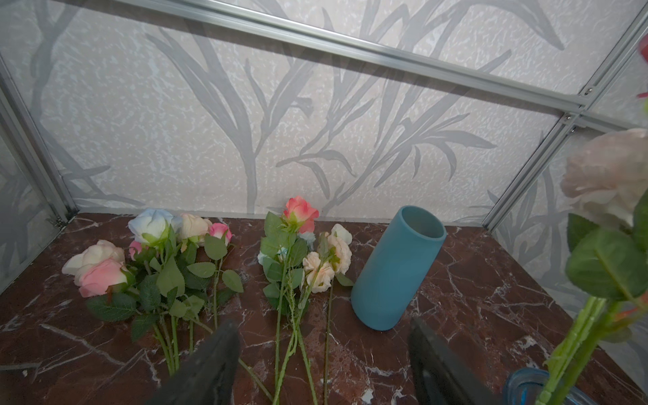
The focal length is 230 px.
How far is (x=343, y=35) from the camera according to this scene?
40.5 cm

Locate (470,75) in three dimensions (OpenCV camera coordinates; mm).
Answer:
(316, -253, 486)

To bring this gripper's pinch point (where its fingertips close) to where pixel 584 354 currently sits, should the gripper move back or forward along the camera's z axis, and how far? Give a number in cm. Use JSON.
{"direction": "forward", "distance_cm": 7.6}

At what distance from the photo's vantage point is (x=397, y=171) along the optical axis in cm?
63.4

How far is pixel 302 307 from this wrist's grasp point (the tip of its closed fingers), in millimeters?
317

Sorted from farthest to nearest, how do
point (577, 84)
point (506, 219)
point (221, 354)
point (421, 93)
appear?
point (506, 219), point (577, 84), point (421, 93), point (221, 354)

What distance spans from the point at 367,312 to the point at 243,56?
19.26 inches

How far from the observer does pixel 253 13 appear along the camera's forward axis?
365 millimetres

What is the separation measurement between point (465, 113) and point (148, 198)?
80.1 cm

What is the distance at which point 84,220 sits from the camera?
0.476 meters

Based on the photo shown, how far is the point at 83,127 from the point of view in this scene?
43.3 centimetres

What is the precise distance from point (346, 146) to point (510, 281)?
1.776ft

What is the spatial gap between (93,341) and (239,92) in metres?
0.444

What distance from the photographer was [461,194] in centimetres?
72.6

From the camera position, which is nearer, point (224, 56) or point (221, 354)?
point (221, 354)

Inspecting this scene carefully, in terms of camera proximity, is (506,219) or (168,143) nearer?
(168,143)

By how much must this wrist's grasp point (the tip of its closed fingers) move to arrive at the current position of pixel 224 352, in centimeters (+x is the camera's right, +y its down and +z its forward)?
(-3.5, 0.0, -1.2)

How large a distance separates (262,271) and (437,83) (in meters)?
0.548

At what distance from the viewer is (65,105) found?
409mm

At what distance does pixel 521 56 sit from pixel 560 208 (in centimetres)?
41.0

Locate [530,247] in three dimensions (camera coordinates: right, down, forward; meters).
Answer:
(0.643, 0.134, 0.699)

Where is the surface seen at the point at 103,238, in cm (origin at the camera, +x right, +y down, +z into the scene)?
(-43.9, 6.8, 45.3)

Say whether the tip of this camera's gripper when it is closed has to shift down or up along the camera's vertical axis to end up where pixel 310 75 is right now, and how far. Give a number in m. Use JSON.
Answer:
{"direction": "up", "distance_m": 0.290}

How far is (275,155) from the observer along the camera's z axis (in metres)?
0.542

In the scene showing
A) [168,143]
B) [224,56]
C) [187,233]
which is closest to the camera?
[224,56]

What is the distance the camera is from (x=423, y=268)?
1.099 ft
